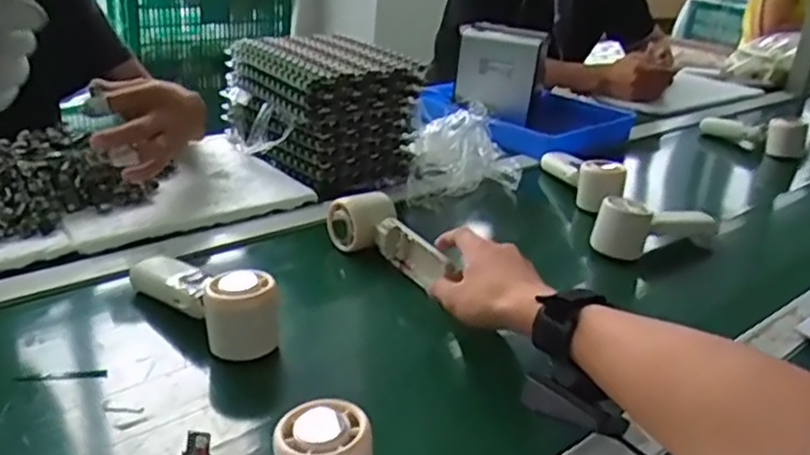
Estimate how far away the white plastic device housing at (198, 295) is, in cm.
59.3
